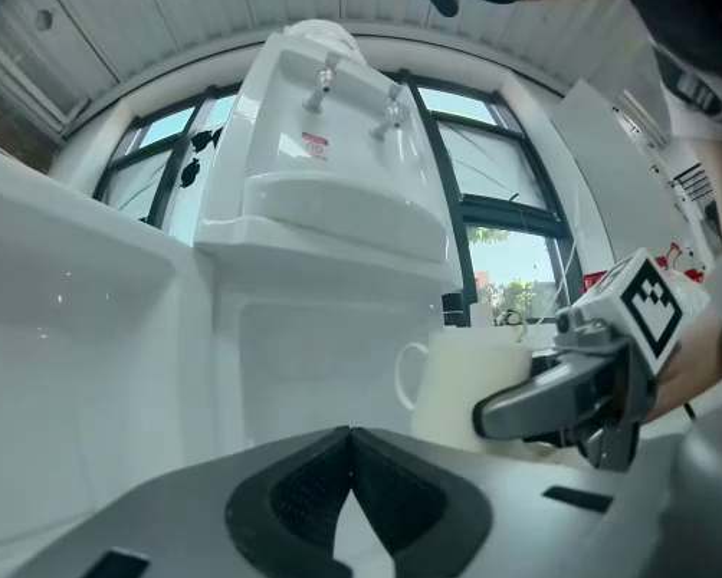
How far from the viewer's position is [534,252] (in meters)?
1.186

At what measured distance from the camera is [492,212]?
1124mm

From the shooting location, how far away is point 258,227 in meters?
0.141

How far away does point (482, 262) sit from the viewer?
111.5 cm

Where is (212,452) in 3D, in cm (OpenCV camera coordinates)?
(-10.2, 11.1, 10.4)

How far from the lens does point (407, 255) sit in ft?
0.703

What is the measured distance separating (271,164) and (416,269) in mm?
177

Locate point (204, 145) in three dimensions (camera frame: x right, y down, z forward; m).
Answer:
(-1.046, -1.036, 1.179)

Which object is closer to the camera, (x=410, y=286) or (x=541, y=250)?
(x=410, y=286)

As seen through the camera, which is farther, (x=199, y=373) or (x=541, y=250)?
(x=541, y=250)

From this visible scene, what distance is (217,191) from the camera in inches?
5.42

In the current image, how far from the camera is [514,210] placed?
113.9cm

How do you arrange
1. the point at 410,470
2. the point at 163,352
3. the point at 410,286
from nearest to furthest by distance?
the point at 410,470, the point at 163,352, the point at 410,286

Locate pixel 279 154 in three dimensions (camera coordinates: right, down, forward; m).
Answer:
(-0.081, -0.143, 0.203)

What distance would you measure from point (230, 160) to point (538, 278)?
5.070 ft

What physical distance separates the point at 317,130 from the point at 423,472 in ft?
1.109

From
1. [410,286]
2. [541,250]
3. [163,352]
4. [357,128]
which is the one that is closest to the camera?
[163,352]

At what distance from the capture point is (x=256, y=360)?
0.170 metres

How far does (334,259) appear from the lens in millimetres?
171

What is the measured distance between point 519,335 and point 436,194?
2.121 ft

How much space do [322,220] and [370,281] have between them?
0.076 meters

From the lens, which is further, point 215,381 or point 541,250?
point 541,250

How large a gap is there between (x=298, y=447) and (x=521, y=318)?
86.7cm
